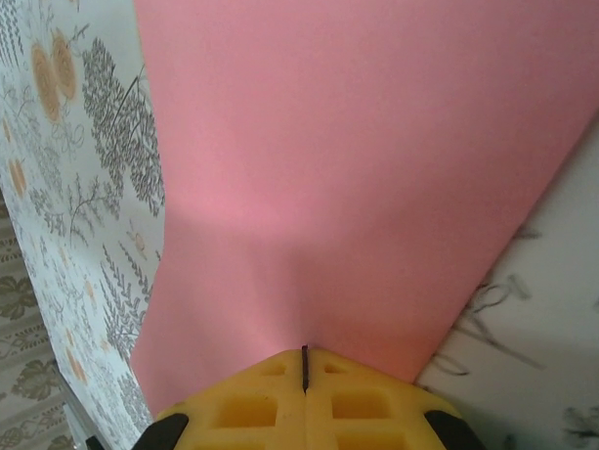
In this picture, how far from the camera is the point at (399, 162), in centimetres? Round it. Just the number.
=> 6
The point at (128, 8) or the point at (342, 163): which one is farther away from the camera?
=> point at (128, 8)
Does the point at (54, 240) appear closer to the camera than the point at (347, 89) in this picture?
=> no
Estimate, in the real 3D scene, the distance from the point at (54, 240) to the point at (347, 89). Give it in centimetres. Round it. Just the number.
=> 31
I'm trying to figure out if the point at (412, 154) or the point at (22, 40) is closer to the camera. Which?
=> point at (412, 154)
